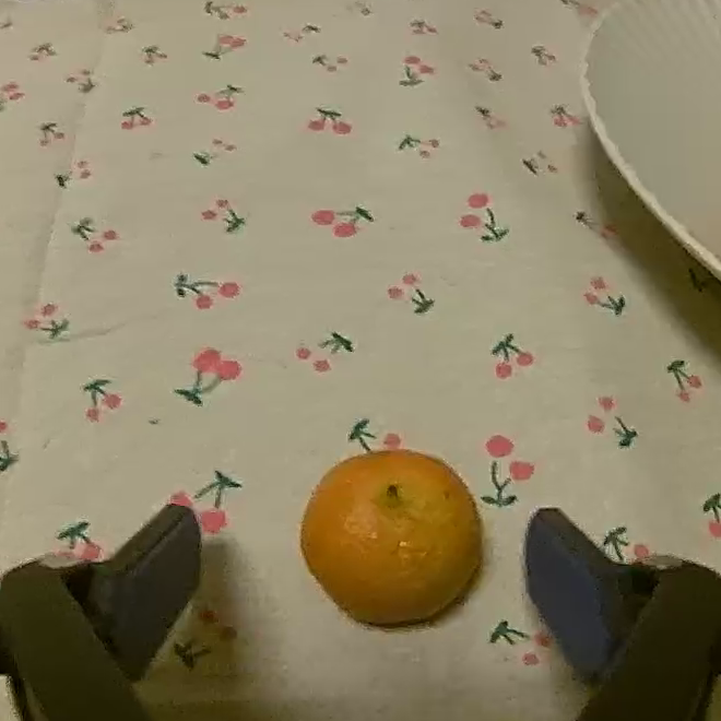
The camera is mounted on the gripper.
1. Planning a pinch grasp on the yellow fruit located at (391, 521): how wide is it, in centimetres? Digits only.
3.6
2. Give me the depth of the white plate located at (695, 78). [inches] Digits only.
10.5
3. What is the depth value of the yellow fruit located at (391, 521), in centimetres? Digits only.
15.3
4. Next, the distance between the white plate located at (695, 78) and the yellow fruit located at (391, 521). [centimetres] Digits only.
20.6
